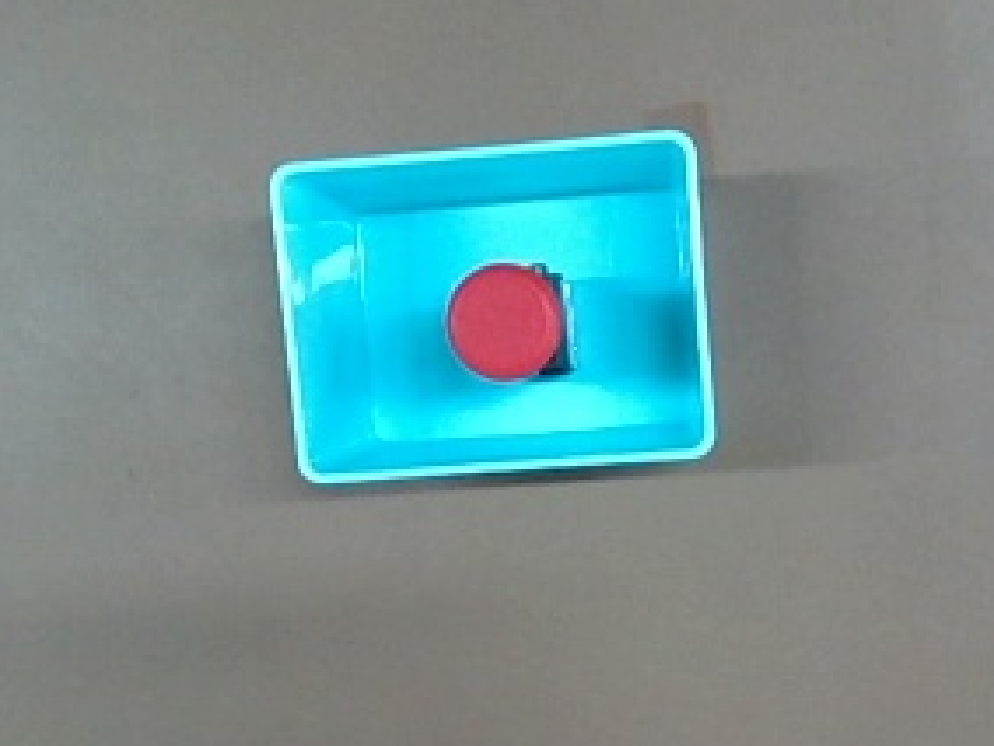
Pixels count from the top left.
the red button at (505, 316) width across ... 4 cm
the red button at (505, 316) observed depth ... 45 cm
